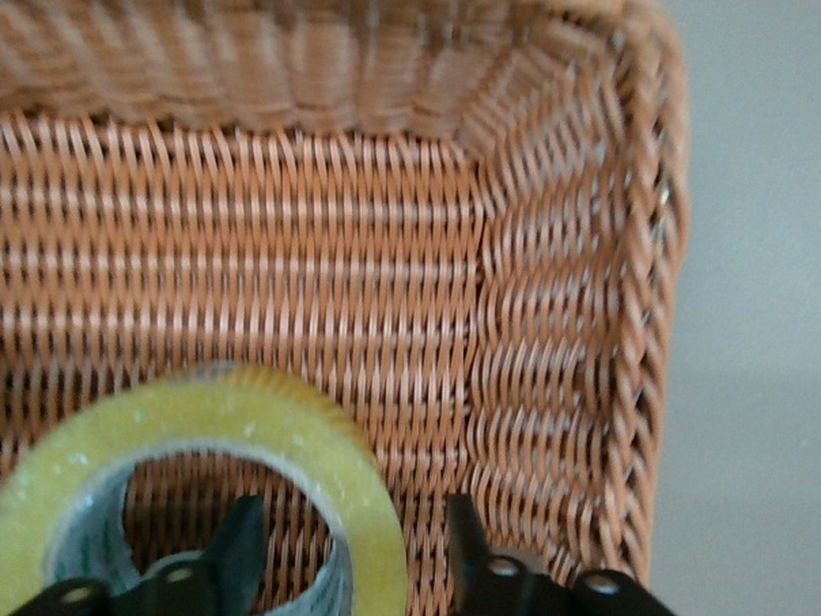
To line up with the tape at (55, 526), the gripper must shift left.
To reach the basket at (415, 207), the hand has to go right.
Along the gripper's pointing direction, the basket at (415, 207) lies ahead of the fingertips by 0.035 metres.
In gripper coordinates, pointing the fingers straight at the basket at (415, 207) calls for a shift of 0.020 metres to the right and 0.099 metres up.
